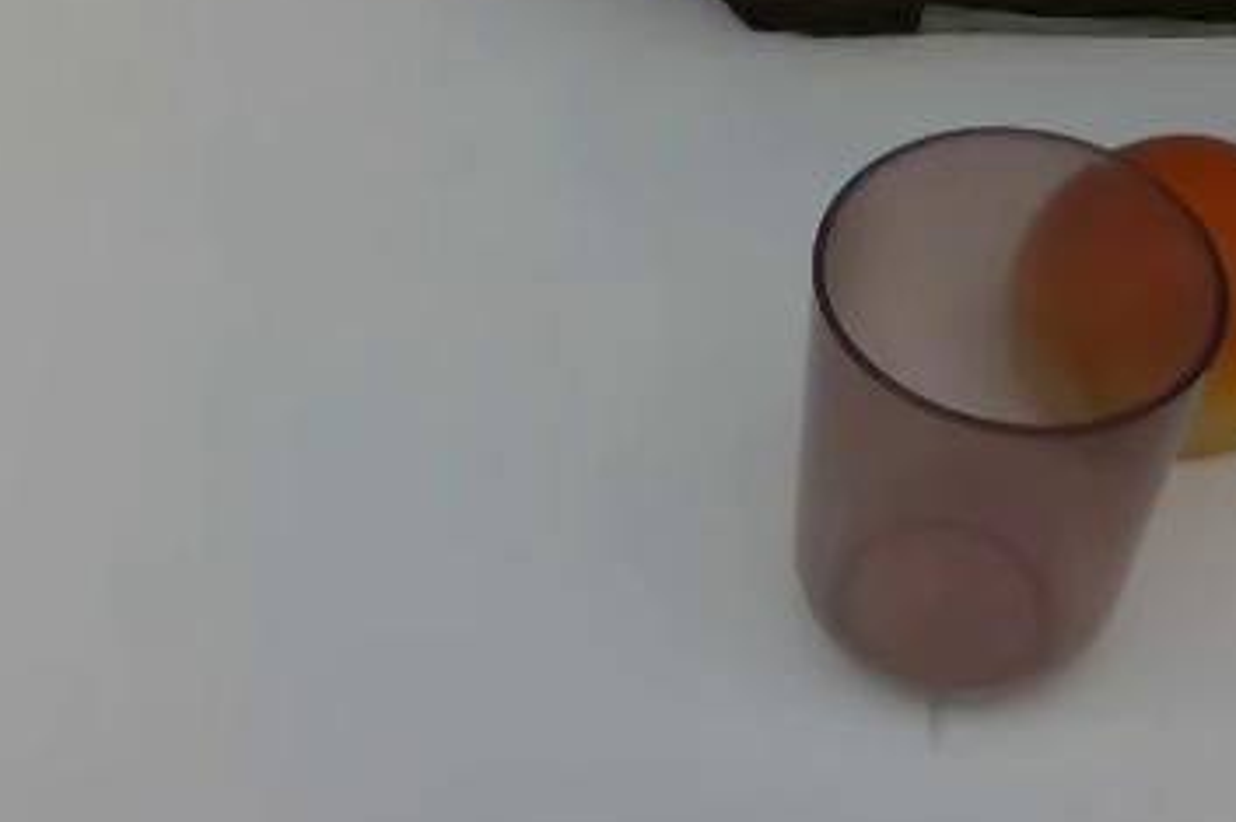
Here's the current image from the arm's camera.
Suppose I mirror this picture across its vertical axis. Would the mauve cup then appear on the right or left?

Left.

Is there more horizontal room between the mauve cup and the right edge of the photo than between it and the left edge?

No.

